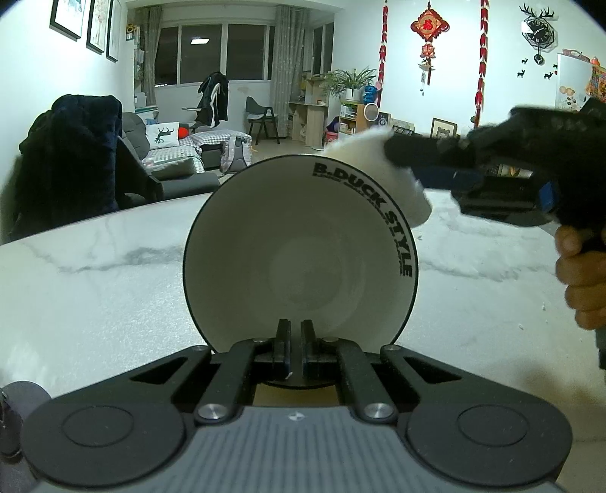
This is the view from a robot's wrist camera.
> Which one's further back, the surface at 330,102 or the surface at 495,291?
surface at 330,102
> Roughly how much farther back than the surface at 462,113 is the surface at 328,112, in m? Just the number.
1.84
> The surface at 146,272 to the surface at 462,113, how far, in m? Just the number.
2.85
